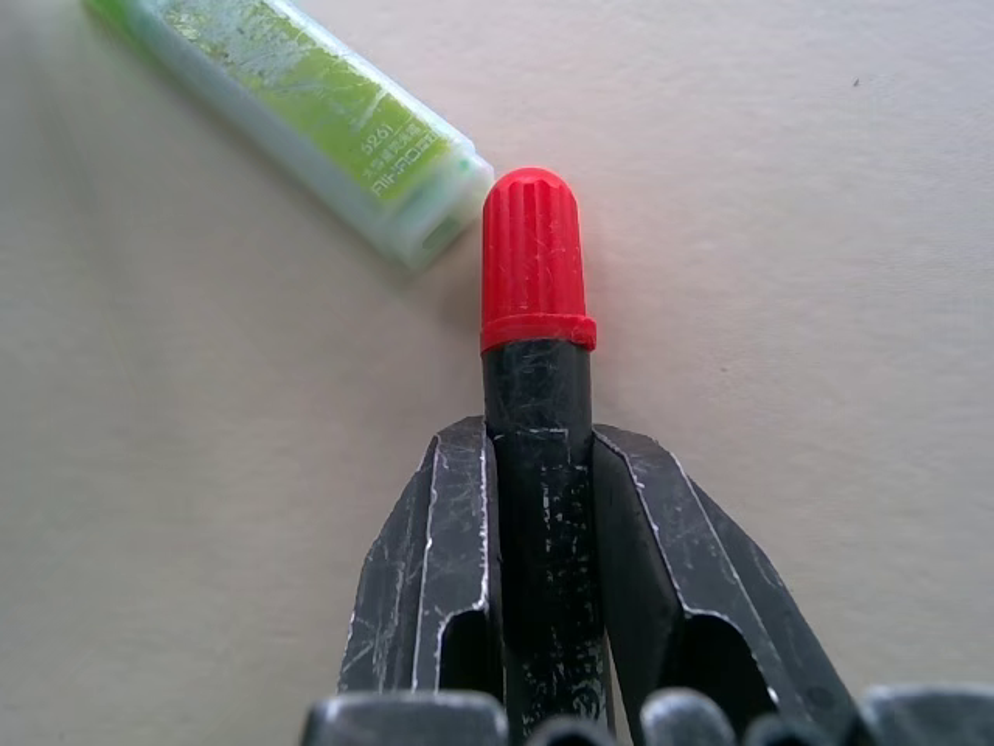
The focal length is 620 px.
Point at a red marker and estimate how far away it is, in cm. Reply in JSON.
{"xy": [538, 263], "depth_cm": 9.3}
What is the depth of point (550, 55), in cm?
12.3
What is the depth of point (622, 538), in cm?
7.5
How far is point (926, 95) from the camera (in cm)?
11.4
